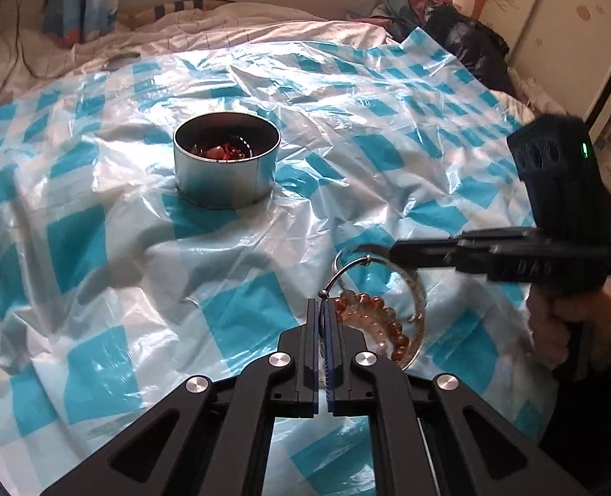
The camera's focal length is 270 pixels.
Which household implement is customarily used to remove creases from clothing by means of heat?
A clothes iron
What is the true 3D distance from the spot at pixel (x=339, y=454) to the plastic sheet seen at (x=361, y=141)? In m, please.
About 0.306 m.
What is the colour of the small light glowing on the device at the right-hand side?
Green
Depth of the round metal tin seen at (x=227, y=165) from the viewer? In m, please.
About 0.186 m.
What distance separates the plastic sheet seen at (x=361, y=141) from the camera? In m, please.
About 0.294 m.
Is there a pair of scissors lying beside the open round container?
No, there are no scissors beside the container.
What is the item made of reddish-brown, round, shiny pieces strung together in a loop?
A beaded bracelet
